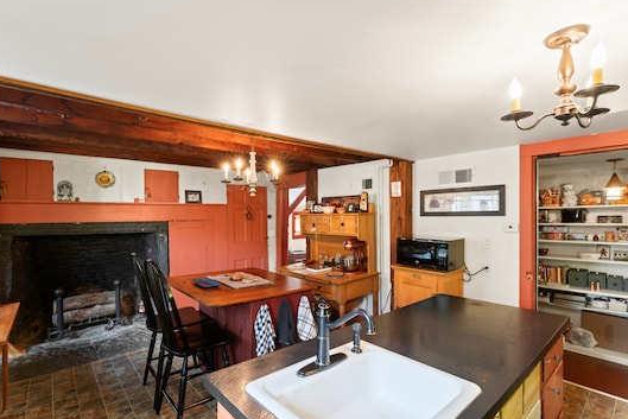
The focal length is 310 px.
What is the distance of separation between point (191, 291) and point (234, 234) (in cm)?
236

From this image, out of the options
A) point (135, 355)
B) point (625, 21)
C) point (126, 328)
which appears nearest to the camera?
point (625, 21)

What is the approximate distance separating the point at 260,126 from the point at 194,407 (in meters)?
2.11

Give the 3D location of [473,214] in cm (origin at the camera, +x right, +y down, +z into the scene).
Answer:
(168, 6, 335)

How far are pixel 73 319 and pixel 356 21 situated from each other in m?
4.46

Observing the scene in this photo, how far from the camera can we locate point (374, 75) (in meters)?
1.51

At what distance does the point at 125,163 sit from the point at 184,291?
2.23 m

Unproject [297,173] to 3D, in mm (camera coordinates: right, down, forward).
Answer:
(-277, -571, 5070)

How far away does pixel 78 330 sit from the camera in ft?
12.2

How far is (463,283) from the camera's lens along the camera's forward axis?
3.43 m

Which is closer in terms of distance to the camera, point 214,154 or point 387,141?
point 387,141

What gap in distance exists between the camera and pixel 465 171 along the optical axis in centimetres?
340

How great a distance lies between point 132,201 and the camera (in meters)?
3.82

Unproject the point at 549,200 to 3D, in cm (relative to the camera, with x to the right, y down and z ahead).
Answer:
(266, -10, 362)

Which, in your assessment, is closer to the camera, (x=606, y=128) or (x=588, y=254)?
(x=606, y=128)

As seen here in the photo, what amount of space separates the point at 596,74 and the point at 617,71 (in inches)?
28.5

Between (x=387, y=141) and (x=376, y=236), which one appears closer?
(x=387, y=141)

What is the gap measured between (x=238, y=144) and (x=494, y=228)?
2696mm

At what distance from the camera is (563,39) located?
1189 millimetres

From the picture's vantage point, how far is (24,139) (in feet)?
9.43

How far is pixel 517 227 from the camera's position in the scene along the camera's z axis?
10.0 feet

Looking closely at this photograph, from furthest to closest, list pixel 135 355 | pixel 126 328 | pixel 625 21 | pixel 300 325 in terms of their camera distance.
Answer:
pixel 126 328, pixel 135 355, pixel 300 325, pixel 625 21

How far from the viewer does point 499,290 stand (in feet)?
10.4
